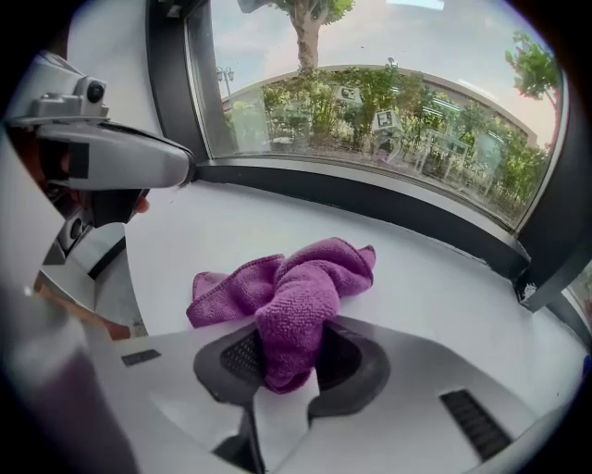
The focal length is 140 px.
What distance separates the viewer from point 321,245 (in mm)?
114

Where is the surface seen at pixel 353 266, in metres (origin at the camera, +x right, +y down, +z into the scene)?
(0.049, 0.022, 0.114)

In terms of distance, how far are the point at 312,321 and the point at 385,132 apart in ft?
0.938

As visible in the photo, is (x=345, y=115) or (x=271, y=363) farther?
(x=345, y=115)

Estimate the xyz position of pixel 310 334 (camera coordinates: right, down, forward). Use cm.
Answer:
(0.7, 4.9, 6.5)

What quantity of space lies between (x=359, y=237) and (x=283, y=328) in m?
0.151

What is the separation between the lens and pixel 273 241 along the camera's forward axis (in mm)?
185

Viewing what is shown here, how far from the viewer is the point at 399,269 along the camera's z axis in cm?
13.6

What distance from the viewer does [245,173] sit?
0.281 metres

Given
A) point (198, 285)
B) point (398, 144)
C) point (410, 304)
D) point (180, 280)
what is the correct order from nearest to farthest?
1. point (410, 304)
2. point (198, 285)
3. point (180, 280)
4. point (398, 144)

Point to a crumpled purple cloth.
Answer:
(297,287)

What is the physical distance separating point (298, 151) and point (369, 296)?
0.307 metres

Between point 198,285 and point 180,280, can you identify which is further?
point 180,280

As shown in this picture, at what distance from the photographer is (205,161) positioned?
1.321ft

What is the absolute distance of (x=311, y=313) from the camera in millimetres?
66

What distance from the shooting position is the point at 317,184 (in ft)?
0.695

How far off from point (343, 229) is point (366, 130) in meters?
0.185

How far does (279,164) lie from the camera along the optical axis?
0.252 metres
